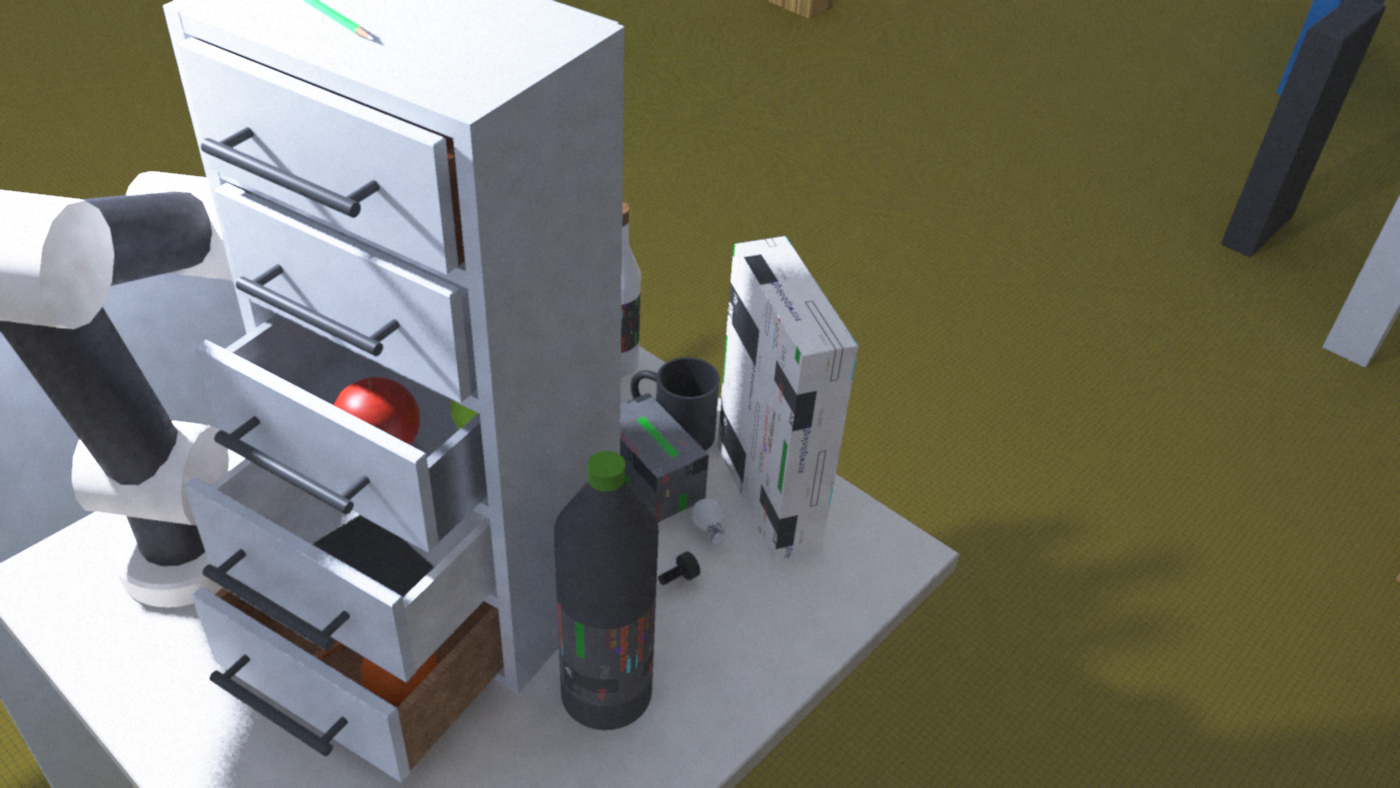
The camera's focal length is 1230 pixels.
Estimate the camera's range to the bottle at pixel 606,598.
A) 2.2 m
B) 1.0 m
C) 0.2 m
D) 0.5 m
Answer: B
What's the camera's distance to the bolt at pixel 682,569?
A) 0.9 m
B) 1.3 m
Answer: B
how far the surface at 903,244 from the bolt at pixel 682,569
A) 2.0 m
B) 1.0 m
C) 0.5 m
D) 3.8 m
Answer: A
